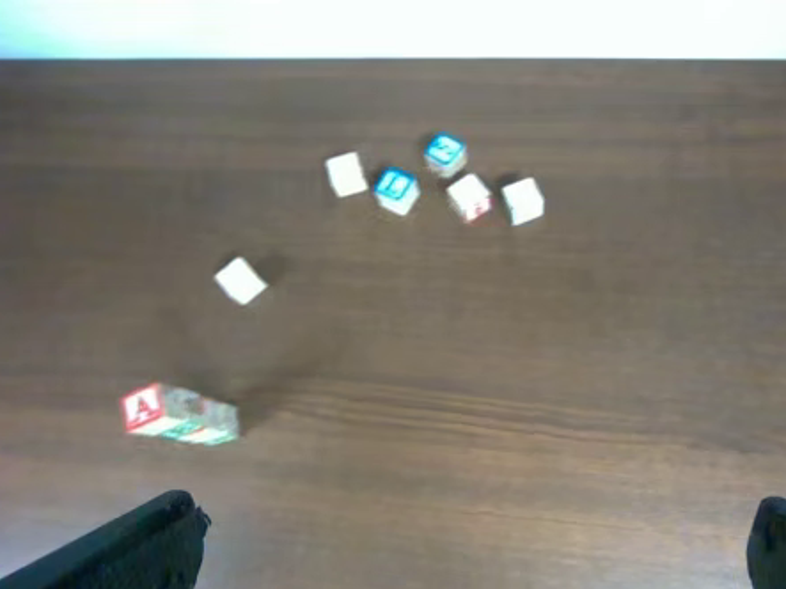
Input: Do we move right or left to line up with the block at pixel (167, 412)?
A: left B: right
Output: A: left
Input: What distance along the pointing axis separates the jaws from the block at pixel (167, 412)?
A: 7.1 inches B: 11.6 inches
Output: B: 11.6 inches
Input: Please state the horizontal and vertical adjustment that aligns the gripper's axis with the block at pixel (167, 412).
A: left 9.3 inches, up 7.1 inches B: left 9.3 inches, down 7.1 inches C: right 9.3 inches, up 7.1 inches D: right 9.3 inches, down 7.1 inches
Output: B: left 9.3 inches, down 7.1 inches
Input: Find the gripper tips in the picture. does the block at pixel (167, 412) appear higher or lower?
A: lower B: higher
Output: B: higher
